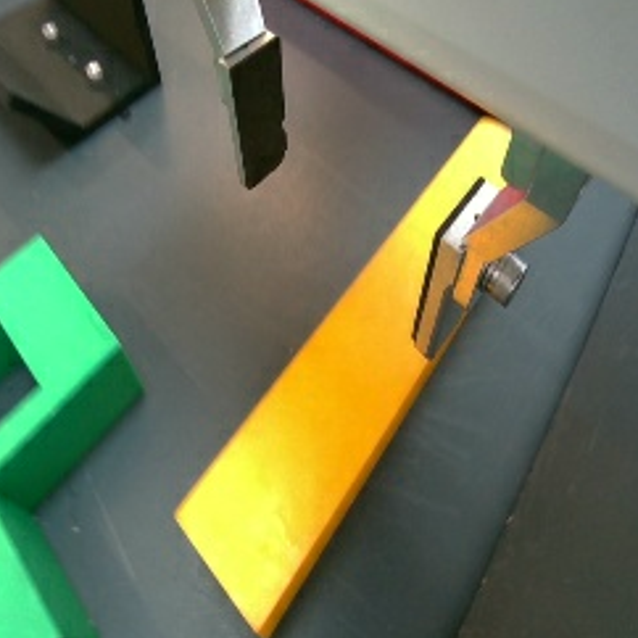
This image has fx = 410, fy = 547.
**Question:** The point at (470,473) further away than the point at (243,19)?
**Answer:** Yes

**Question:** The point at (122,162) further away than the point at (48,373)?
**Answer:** Yes

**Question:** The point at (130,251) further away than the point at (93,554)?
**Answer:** Yes

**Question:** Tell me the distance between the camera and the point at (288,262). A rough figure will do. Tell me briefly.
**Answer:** The point at (288,262) sits about 21 cm away.

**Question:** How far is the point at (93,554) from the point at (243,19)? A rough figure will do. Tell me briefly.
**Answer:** 16 cm

